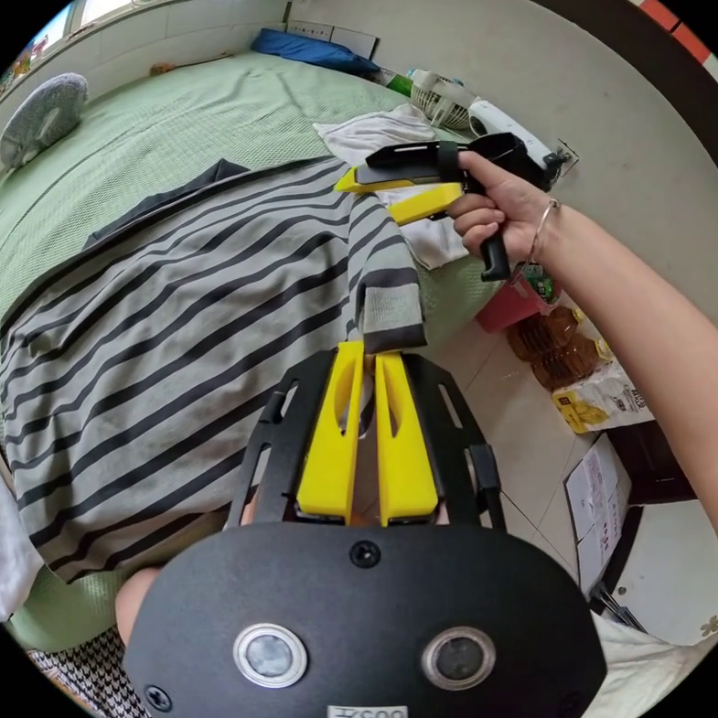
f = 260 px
The estimated depth of pixel [447, 542] from the camera is 4.7 centimeters.
The estimated depth of pixel [594, 410] from the camera is 79.7 centimeters.
The estimated depth of pixel [287, 354] from the camera is 24.8 centimeters.
The estimated depth of pixel [552, 316] from the camera is 77.3 centimeters.
The estimated depth of pixel [219, 477] from the camera is 20.1 centimeters.
The estimated depth of pixel [501, 247] from the camera is 19.2 centimeters.
The depth at pixel [541, 521] is 79.9 centimeters.
The direct distance between pixel [447, 542] and pixel [541, 521] works out to 125.5 centimeters.
